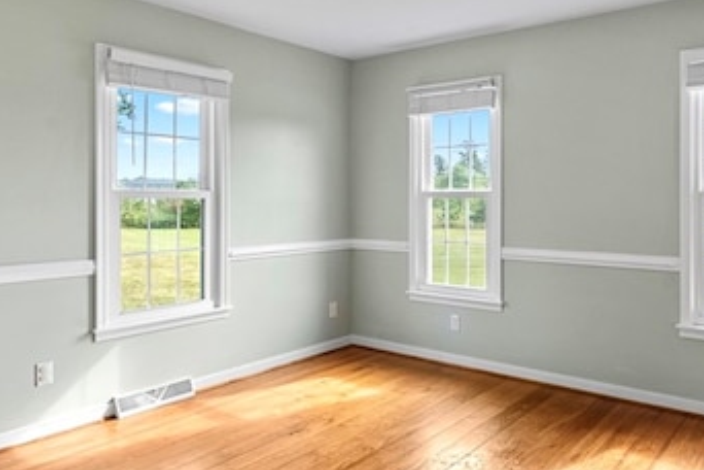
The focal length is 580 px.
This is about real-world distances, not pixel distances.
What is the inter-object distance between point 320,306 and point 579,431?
7.92 ft

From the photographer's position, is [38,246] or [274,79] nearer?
[38,246]

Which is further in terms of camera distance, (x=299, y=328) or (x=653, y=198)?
(x=299, y=328)

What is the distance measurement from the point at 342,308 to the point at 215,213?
1459mm

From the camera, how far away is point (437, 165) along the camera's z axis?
4595mm

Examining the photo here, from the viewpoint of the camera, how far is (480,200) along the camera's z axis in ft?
14.1

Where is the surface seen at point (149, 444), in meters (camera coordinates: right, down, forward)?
(-1.01, 1.08, 3.34)

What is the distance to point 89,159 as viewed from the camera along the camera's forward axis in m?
3.62

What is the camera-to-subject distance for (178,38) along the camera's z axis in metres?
3.95

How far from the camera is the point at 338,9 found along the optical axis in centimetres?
369

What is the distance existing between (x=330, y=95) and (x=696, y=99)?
2.88m

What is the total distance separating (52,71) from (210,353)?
1997mm

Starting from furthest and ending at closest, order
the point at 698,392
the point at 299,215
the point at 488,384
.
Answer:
the point at 299,215 > the point at 488,384 > the point at 698,392

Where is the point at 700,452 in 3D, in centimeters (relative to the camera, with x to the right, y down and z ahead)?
(177, 110, 274)

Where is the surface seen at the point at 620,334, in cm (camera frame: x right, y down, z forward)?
(172, 64, 348)

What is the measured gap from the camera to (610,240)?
3501 mm

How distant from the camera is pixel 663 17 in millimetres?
3161

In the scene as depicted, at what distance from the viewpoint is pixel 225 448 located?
10.6 feet

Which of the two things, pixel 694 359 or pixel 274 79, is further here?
pixel 274 79

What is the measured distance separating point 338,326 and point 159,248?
5.56 ft

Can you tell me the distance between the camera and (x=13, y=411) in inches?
135

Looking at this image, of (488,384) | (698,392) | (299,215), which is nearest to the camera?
(698,392)

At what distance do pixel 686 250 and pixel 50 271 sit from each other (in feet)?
11.8
